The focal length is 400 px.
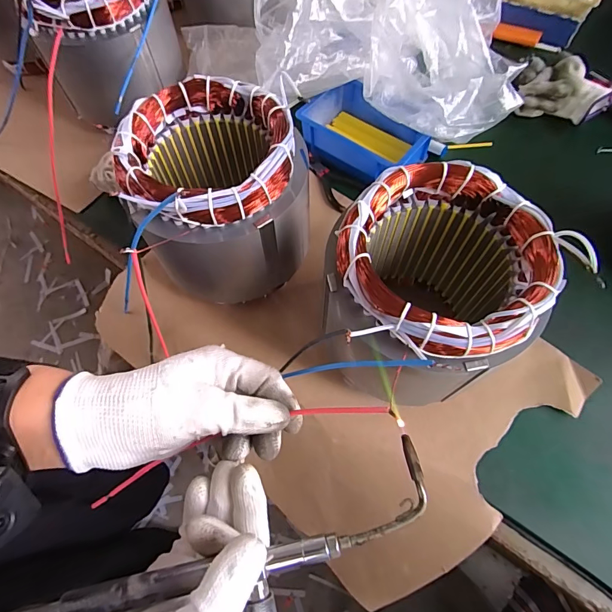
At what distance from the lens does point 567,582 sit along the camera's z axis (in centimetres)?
31.4

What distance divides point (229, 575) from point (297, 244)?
258mm

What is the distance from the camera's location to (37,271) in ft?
4.580

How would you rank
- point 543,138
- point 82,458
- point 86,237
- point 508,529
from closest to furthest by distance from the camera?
point 82,458, point 508,529, point 86,237, point 543,138

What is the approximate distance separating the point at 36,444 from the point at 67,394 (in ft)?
0.109

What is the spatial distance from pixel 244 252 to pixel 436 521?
0.912ft

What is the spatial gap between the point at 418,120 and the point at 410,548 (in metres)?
0.425

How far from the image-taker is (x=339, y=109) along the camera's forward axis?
528 millimetres

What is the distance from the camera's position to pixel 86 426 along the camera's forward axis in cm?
20.7

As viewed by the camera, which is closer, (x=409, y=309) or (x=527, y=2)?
(x=409, y=309)

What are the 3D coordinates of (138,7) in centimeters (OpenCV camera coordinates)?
(-18.1, -32.3, 42.9)

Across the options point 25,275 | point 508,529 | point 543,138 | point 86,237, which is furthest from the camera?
point 25,275

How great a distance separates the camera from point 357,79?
1.605 ft

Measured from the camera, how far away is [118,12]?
1.361ft

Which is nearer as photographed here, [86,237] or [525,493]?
[525,493]

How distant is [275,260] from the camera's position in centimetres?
34.7

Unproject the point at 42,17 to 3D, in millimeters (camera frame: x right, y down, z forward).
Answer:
(-272, -298, 409)

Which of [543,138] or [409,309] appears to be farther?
[543,138]

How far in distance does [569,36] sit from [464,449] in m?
0.624

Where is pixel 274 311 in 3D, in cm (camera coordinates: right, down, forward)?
(-3.3, 0.5, 41.6)

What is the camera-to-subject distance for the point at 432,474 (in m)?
0.341

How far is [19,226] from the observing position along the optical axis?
4.949ft

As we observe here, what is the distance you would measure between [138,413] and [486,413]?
0.296m
